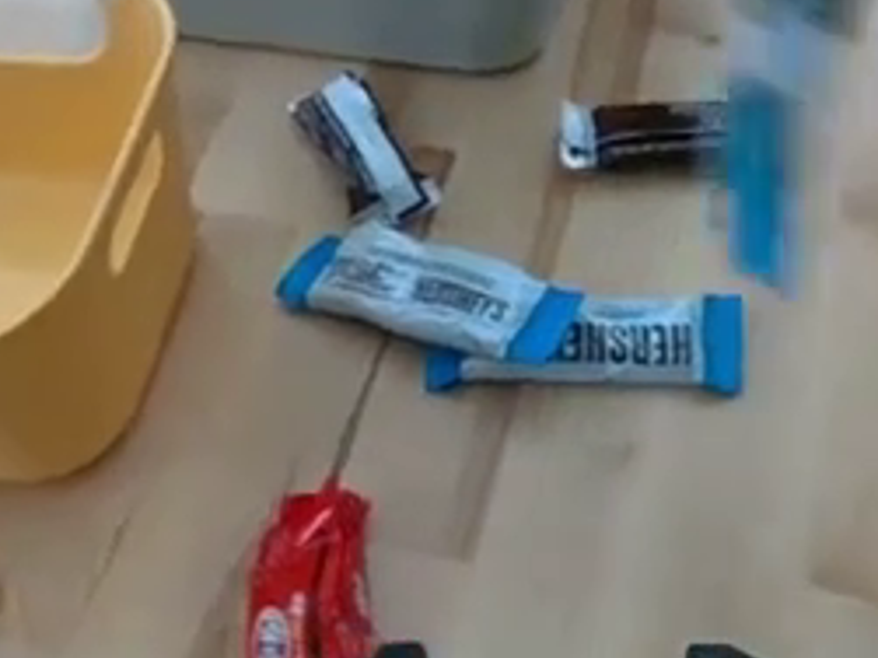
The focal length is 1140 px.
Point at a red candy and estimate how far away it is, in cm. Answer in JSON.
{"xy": [313, 638], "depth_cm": 28.3}
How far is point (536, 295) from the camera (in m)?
0.332
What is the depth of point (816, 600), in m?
0.297
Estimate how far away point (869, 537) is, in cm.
30.6
